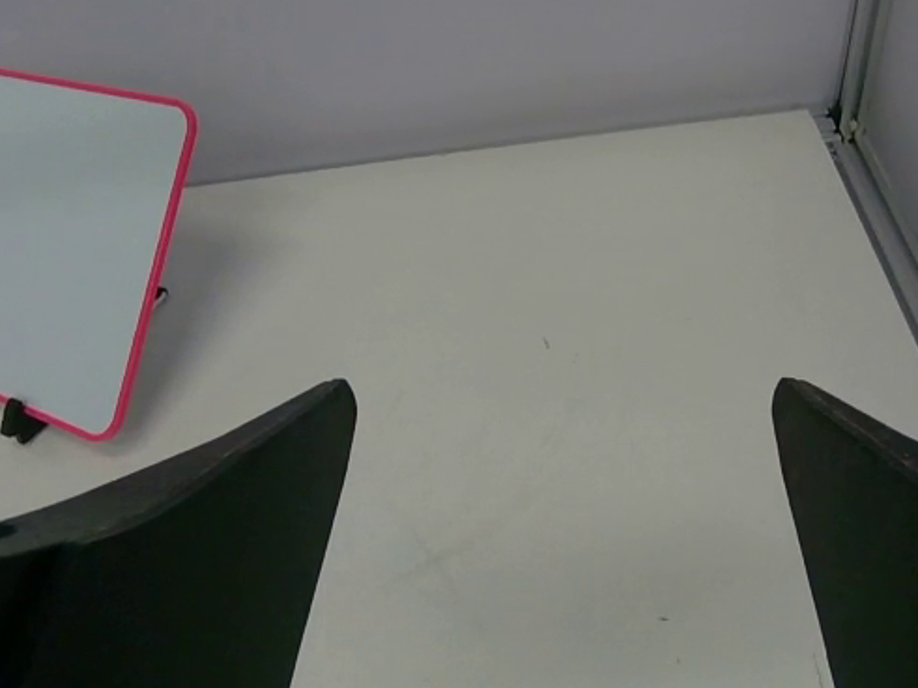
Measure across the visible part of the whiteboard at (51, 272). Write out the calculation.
Real size ≈ 28.1 cm
Edges: (28, 411), (83, 84)
Size in pixels = √((83 - 28)² + (411 - 84)²) = 332 px
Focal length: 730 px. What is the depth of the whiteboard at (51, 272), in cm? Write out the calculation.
Distance from the camera = focal length · real size / size in pixels = 730 · 28.1 / 332 = 61.8 cm
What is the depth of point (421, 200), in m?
0.767
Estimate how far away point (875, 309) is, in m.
0.602
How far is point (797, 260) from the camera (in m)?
0.651
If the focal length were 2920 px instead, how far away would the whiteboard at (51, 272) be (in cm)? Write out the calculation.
Distance from the camera = focal length · real size / size in pixels = 2920 · 28.1 / 332 = 247.1 cm
